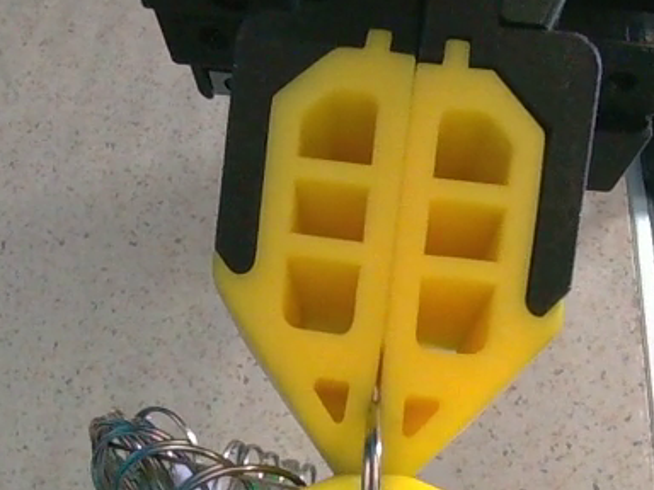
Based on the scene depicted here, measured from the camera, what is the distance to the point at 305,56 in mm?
95

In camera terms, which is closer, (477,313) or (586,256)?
(477,313)

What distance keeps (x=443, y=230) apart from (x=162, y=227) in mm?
380

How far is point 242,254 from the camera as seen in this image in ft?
0.308

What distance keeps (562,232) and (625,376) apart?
30.7cm

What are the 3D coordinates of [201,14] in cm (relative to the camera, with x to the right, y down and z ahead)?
(-2.3, -4.2, 12.3)

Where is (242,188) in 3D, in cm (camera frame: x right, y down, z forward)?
(-1.2, -0.8, 9.5)

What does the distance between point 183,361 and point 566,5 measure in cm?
33.5

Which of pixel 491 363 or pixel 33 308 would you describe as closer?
pixel 491 363

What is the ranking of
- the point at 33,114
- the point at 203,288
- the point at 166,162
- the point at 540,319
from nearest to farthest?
the point at 540,319, the point at 203,288, the point at 166,162, the point at 33,114

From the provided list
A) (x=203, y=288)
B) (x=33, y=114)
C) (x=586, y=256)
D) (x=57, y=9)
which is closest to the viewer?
(x=586, y=256)

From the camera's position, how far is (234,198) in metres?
0.095

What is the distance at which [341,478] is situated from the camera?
0.286 ft

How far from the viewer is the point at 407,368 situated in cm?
9.1

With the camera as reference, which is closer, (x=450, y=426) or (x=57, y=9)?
(x=450, y=426)

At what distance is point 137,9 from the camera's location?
55.6 cm

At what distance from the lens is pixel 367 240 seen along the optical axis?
0.092 m

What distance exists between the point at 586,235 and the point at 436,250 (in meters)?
0.330

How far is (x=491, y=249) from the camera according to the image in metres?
0.096

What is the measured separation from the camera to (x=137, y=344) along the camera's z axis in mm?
418

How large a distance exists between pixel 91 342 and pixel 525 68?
387 millimetres

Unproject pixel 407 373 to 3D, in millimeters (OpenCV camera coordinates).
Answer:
(11, 18, 91)
